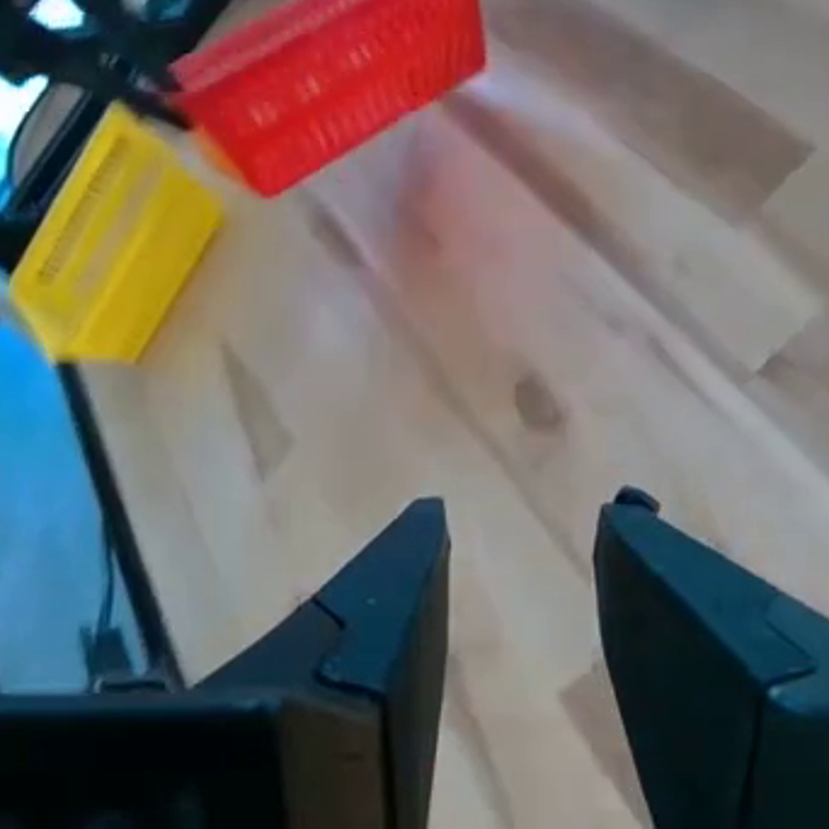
**Question:** What planar move lines the claw up with the red basket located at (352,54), no forward motion, in meters?
**Answer:** The in-plane displacement between the gripper axis and the red basket amounts to 0.055 m left and 0.076 m up.

**Question:** What is the projected distance from the fingertips to the red basket along the approach direction, in meters?
**Answer:** In the pointing direction, the distance still to close between the jaws and the red basket is 0.293 m.

